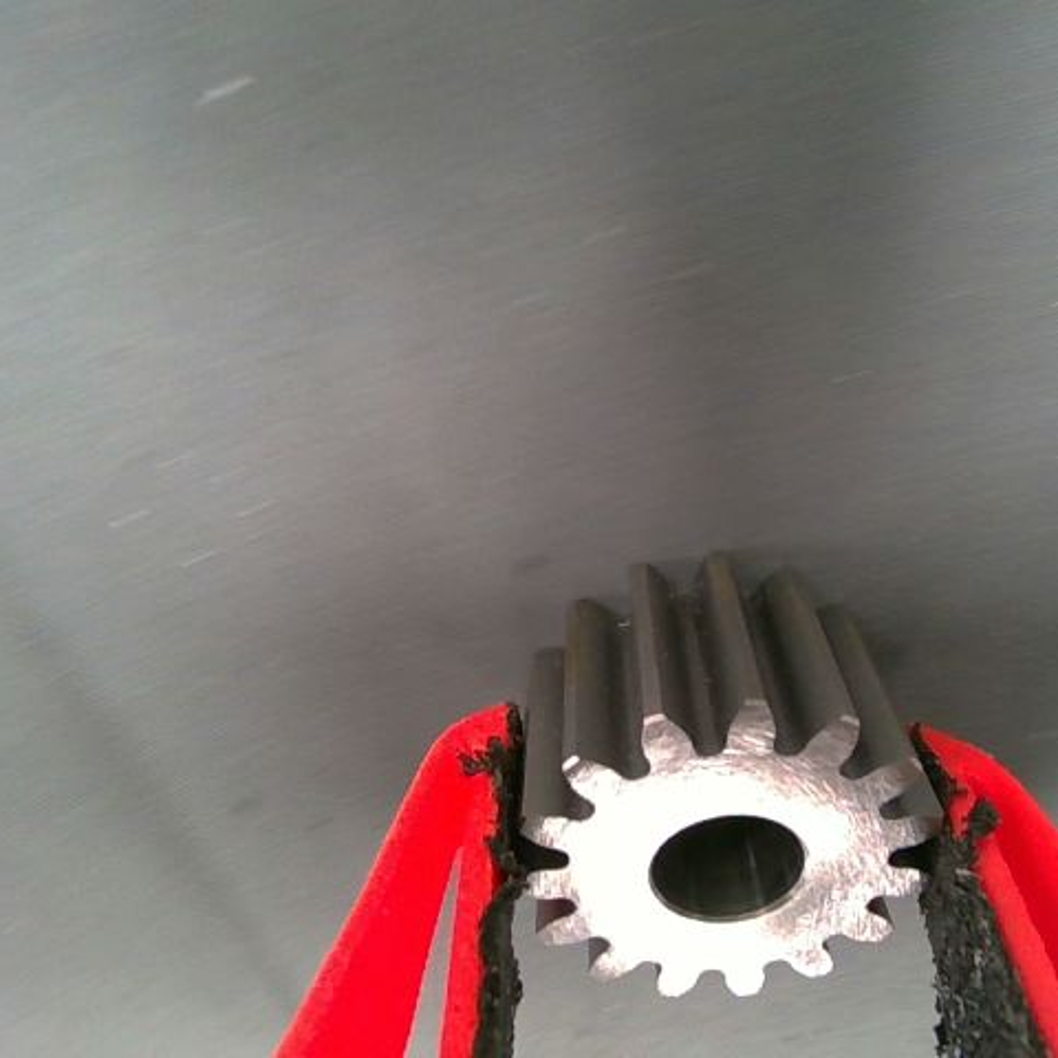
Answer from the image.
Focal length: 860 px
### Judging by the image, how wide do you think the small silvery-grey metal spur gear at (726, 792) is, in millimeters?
About 37mm across.

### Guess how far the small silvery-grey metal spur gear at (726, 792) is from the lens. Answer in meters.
Roughly 0.077m.

